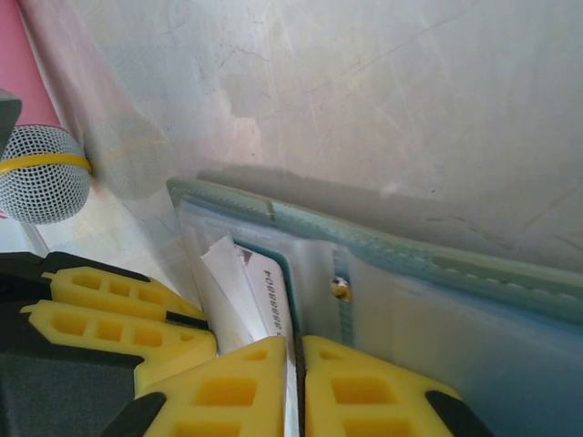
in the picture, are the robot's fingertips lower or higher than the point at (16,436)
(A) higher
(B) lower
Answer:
A
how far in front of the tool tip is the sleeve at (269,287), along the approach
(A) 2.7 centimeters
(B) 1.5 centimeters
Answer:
B
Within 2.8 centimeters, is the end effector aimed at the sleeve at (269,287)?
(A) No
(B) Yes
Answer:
B
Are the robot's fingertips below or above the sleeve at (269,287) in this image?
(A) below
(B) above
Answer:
A
